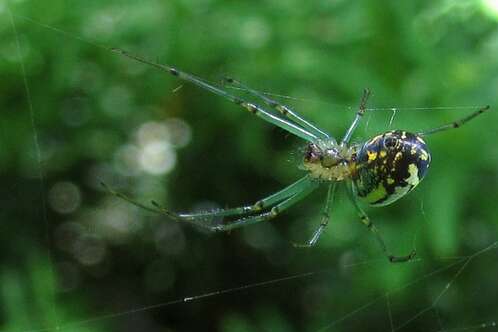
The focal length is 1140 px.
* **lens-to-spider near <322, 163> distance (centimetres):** 6
